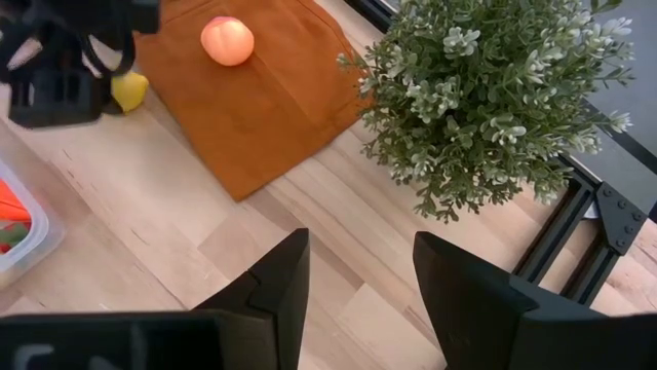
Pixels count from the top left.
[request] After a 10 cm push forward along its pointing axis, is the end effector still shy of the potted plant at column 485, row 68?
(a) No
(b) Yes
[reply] (b)
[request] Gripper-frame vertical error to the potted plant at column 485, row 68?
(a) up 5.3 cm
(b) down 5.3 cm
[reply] (a)
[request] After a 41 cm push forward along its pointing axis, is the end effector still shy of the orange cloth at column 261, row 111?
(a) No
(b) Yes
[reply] (a)
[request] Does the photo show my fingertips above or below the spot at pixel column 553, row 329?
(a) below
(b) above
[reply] (b)
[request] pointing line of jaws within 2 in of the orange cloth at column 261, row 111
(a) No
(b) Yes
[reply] (a)
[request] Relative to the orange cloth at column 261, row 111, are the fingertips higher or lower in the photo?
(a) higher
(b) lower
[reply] (b)
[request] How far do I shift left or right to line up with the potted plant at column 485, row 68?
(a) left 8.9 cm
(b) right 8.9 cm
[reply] (b)
